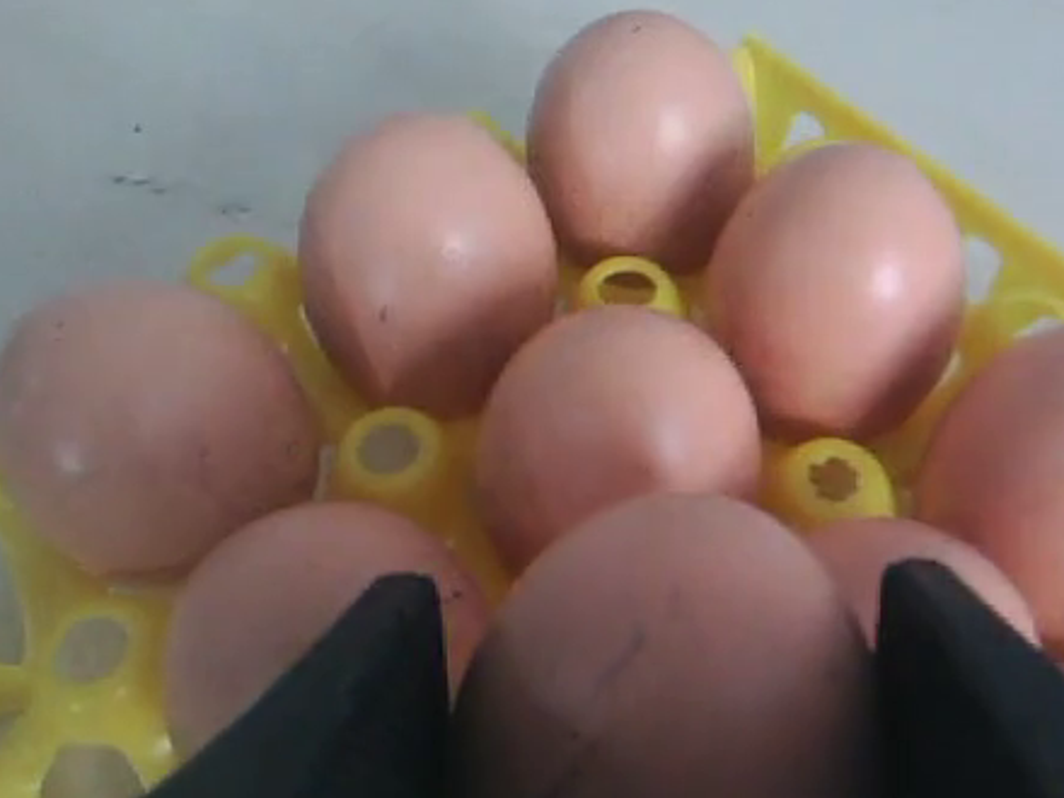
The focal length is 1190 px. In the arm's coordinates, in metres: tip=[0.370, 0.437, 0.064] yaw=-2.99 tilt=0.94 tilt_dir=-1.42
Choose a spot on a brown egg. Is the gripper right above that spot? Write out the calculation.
Brown egg: at (658, 738)
Where the gripper would land: (656, 660)
Error right in the image ≈ -0.001 m
Error up in the image ≈ -0.012 m
Image right, in the arm's axes = (cos(yaw), sin(yaw)) = (cos(-2.99), sin(-2.99)) = (-0.989, -0.151)
Image up, in the arm's axes = (-sin(yaw), cos(yaw)) = (0.151, -0.989)
Move = error right * image right + error up * image up = -0.001 * (-0.989, -0.151) + (-0.012) * (0.151, -0.989) = (-0.001, 0.012) m
Goal = tip + move = (0.370, 0.437) + (-0.001, 0.012) = (0.369, 0.449) m
Length of the move = sqrt((-0.001)^2 + 0.012^2) = 0.012 m
Lined up (within 0.02 m)? 0.012 < 0.02, so yes
